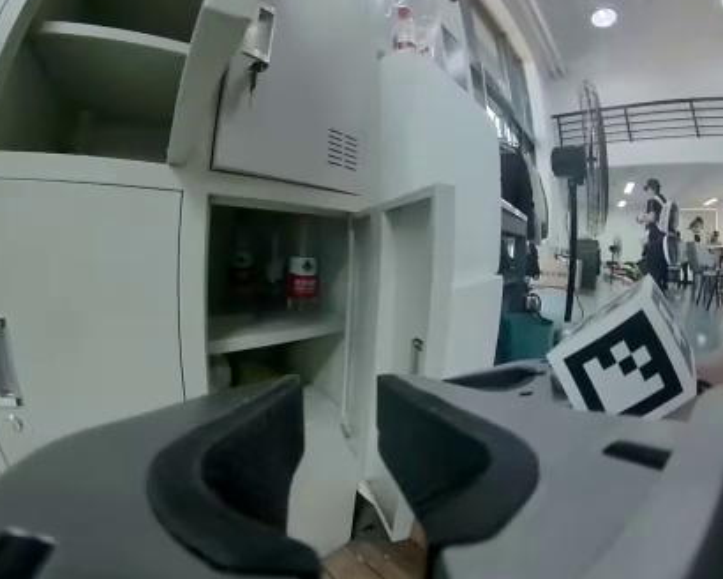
Report the depth value at pixel column 545, row 329. (Unit: cm) around 100.6 cm
Need the closer of pixel column 499, row 191 and pixel column 156, row 156 to the camera. pixel column 156, row 156
Of pixel column 233, row 20 and pixel column 344, row 456, which is a longer way from the camera? pixel column 344, row 456
